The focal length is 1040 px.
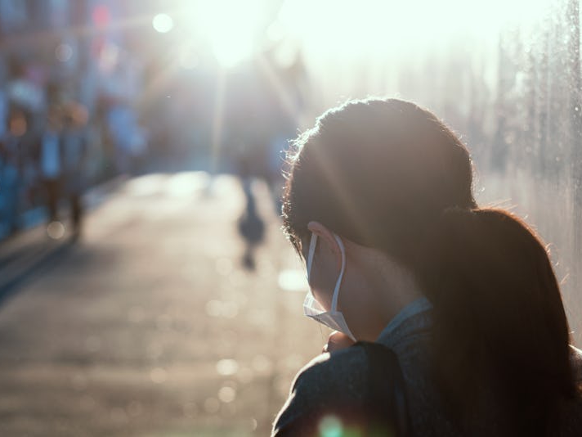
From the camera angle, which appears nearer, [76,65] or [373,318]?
[373,318]

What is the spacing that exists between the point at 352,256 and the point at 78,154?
15.4 m

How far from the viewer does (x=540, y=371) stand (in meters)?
1.68

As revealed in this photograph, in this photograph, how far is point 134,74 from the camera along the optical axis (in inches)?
2347

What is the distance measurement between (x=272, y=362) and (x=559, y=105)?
179 inches

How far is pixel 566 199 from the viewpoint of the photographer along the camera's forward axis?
2881mm

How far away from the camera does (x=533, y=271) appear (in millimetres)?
1720

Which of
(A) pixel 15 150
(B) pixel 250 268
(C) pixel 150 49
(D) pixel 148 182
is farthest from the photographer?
(C) pixel 150 49

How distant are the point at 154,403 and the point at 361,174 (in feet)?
15.1

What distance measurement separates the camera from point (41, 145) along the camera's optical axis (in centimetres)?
1726

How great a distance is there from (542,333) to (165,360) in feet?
18.6

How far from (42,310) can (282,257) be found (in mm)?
4391

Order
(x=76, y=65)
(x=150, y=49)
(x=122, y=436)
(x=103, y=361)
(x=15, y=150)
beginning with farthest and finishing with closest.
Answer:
(x=150, y=49) → (x=76, y=65) → (x=15, y=150) → (x=103, y=361) → (x=122, y=436)

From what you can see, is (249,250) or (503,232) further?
(249,250)

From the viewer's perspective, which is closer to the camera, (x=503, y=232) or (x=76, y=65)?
(x=503, y=232)

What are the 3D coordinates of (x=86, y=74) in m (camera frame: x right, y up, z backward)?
(-8.18, 5.73, -41.47)

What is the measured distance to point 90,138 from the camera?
18.3m

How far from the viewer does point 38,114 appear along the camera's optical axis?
3113cm

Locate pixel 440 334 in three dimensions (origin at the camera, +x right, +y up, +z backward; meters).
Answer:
(0.24, -0.19, -1.67)

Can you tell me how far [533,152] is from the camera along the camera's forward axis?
3317mm

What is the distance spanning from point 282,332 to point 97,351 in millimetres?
1511

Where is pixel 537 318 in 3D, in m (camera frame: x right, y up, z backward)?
(0.40, -0.16, -1.69)

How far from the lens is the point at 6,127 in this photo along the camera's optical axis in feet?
90.4
